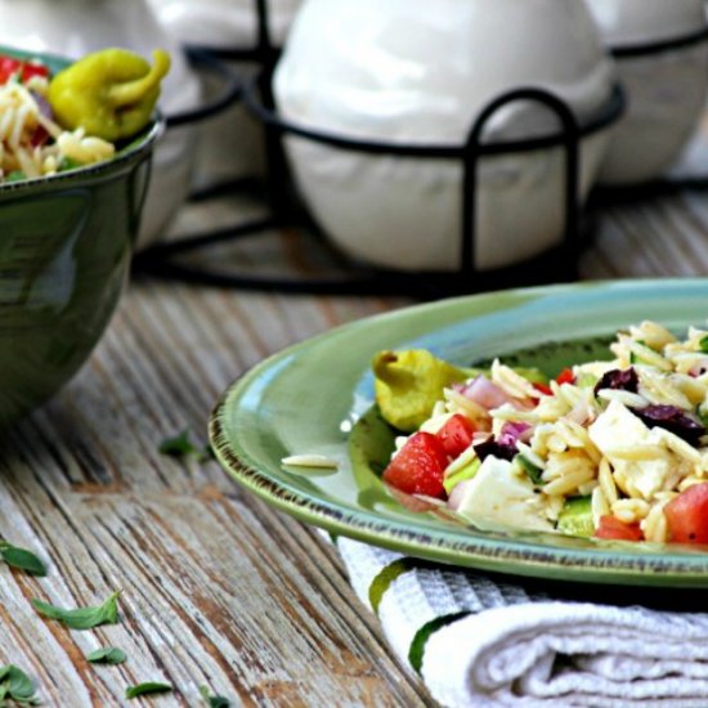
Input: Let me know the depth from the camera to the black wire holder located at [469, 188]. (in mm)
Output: 976 mm.
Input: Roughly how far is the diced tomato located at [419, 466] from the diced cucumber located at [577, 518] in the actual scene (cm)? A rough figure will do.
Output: 5 cm.
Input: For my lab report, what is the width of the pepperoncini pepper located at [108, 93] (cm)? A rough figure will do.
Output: 3 cm.
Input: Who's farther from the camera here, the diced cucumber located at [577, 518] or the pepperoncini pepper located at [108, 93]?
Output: The pepperoncini pepper.
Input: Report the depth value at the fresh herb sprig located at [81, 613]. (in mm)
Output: 751 mm.
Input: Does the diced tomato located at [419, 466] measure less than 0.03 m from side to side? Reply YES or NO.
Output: YES.
